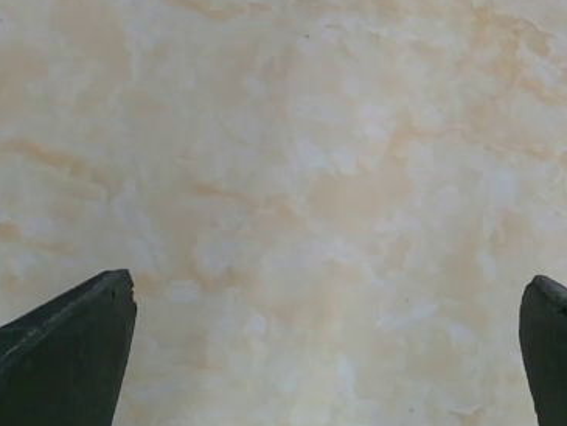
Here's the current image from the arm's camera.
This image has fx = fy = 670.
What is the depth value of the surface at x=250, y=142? I'd estimate 0.456m.
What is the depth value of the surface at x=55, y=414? I'd estimate 0.108m.
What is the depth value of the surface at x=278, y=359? I'd estimate 0.423m.
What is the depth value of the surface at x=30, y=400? I'd estimate 0.100m.
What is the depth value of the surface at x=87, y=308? I'd estimate 0.122m.
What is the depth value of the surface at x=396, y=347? I'd estimate 0.448m.
